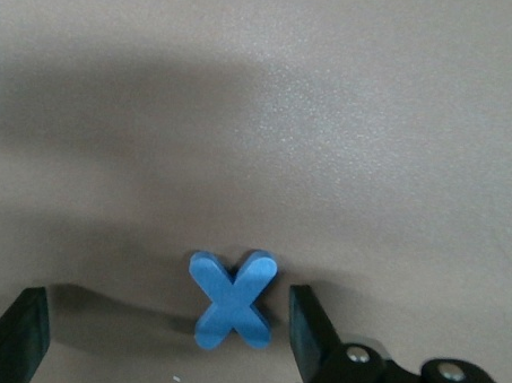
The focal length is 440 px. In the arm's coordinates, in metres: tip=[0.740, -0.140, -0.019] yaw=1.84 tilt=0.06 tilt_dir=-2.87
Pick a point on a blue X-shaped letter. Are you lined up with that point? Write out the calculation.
Blue X-shaped letter: at (231, 297)
Spot straight below the gripper: (169, 295)
Gap right in the picture: about 0.022 m
Gap up in the picture: about 0.008 m
Picture right, in the arm's axes = (cos(yaw), sin(yaw)) = (cos(1.84), sin(1.84)) = (-0.266, 0.964)
Picture up, in the arm's axes = (-sin(yaw), cos(yaw)) = (-0.964, -0.266)
Move = gap right * picture right + gap up * picture up = 0.022 * (-0.266, 0.964) + 0.008 * (-0.964, -0.266) = (-0.014, 0.019) m
Goal = tip + move = (0.740, -0.140) + (-0.014, 0.019) = (0.726, -0.121) m
Length of the move = sqrt((-0.014)^2 + 0.019^2) = 0.024 m
Lined up (within 0.02 m)? 0.024 >= 0.02, so no
